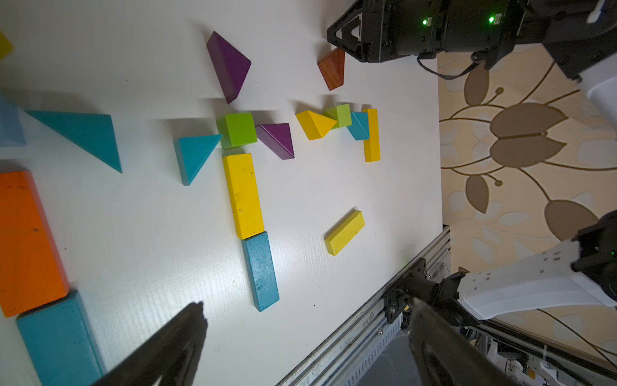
- the small teal block near (x=255, y=245) approach depth from the fingertips: 14.0 cm
- gripper translation to the green cube near (x=236, y=126): 7.3 cm to the left, then 4.5 cm up, then 16.3 cm forward
- the small teal block near (x=255, y=245) left/right of gripper: left
